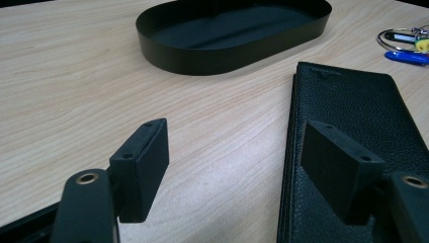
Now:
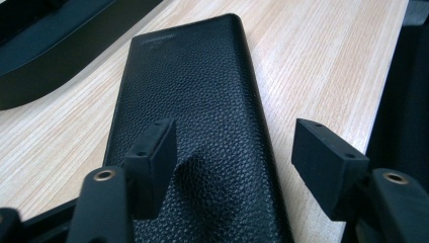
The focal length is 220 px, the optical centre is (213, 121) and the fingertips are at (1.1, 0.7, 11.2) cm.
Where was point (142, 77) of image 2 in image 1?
[314, 93]
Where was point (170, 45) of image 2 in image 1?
[337, 79]
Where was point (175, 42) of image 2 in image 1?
[341, 78]
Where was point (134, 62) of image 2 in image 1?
[304, 80]
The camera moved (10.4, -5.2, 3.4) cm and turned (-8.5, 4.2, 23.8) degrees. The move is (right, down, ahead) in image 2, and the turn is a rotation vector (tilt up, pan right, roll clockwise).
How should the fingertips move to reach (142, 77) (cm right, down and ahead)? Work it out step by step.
In image 1: (314, 93)
Lens distortion: small
Corrected for the turn = (314, 93) rotated by (8.5, -4.2, -23.8) degrees = (273, 25)
Parallax in x = 273 - 142 = 131 px
Pixels from centre = 273 - 213 = 60 px
Depth = (focal length · move right - pixels from centre · move ahead) / parallax = (220 · 10.4 - 60 · 3.4) / 131 = (2288 - 204) / 131 = 2084 / 131 = 15.9 cm
Right of the camera = (x - centre x) · depth / focal length = (142 - 213) · 15.9 / 220 = -5.1 cm
Down from the camera = (y - centre y) · depth / focal length = (77 - 121) · 15.9 / 220 = -3.2 cm
From the fingertips = (right, down, depth) - fingertips = (-5.1, -3.2, 15.9) - (1.1, 0.7, 11.2) = (-6.2, -3.9, 4.7) cm
Between the fingers? no
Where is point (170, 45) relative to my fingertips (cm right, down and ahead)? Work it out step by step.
In image 1: (337, 79)
Lens distortion: small
Corrected for the turn = (337, 79) rotated by (8.5, -4.2, -23.8) degrees = (289, 2)
Parallax in x = 289 - 170 = 119 px
Pixels from centre = 289 - 213 = 76 px
Depth = (focal length · move right - pixels from centre · move ahead) / parallax = (220 · 10.4 - 76 · 3.4) / 119 = (2288 - 258.4) / 119 = 2029.6 / 119 = 17.1 cm
Right of the camera = (x - centre x) · depth / focal length = (170 - 213) · 17.1 / 220 = -3.3 cm
Down from the camera = (y - centre y) · depth / focal length = (45 - 121) · 17.1 / 220 = -5.9 cm
From the fingertips = (right, down, depth) - fingertips = (-3.3, -5.9, 17.1) - (1.1, 0.7, 11.2) = (-4.4, -6.6, 5.9) cm
Between the fingers? no
